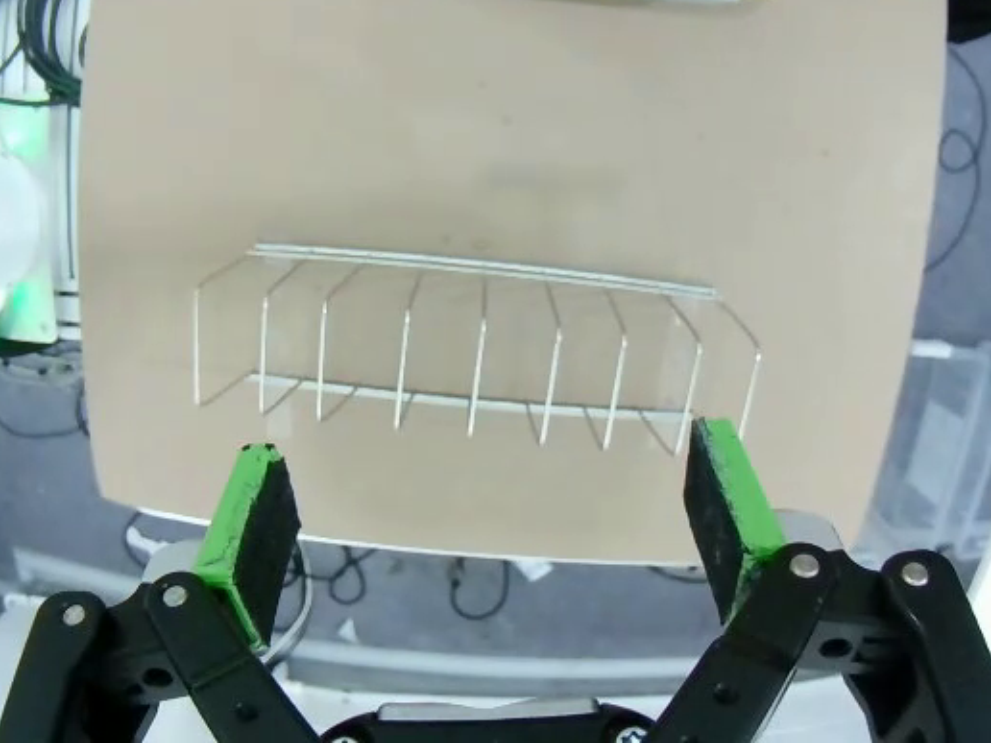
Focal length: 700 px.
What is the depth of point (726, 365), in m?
0.45
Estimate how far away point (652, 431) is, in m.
0.46
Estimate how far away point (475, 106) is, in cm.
41.6
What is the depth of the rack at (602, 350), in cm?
46.9
